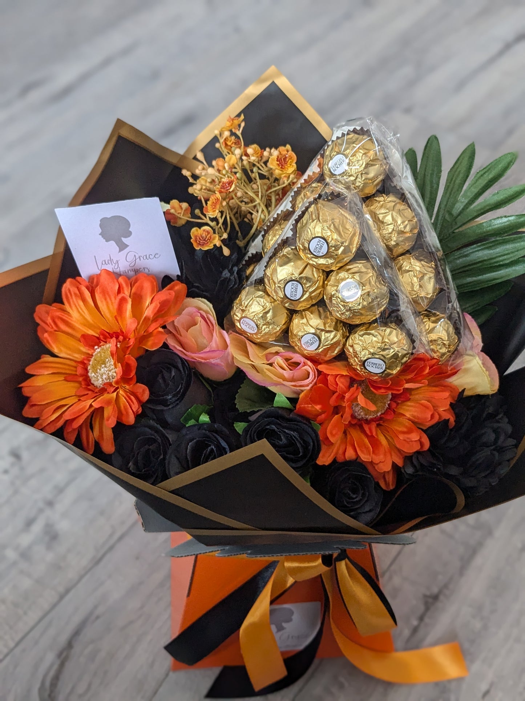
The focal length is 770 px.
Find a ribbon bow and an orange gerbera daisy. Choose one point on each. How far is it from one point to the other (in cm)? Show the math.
Ribbon bow: pixel (344, 622), depth ≈ 50.2 cm
Orange gerbera daisy: pixel (97, 354), depth ≈ 40.3 cm
Difference across the image ≈ 22.2 cm
Depth difference = 50.2 - 40.3 = 9.9 cm
Straight-line distance = √(difference across the image² + depth difference²) = √(22.2² + 9.9²) = 24.3 cm
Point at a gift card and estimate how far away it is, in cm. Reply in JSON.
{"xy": [120, 238], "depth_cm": 41.5}
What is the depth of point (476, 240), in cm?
43.2
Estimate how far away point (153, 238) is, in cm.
41.8
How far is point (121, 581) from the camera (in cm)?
55.6
